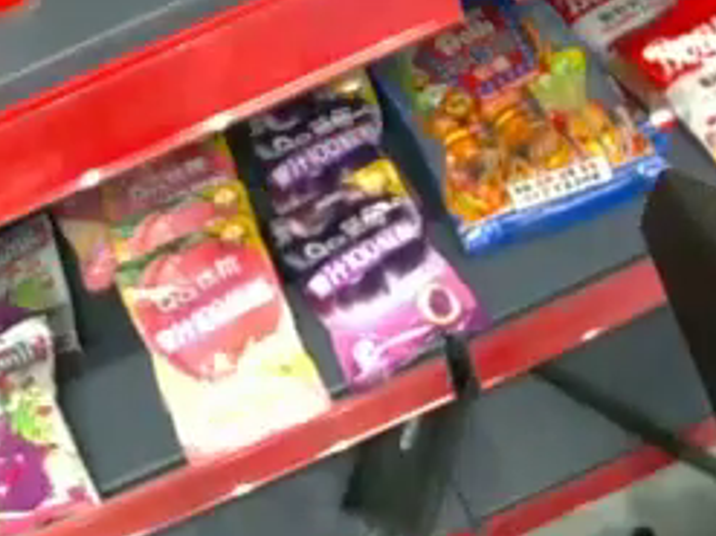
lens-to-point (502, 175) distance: 0.723 meters
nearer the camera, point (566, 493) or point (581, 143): point (581, 143)
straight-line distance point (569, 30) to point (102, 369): 0.454 meters
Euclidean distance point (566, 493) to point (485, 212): 0.463 meters
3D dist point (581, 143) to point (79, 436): 0.430 meters
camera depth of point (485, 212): 0.713 meters
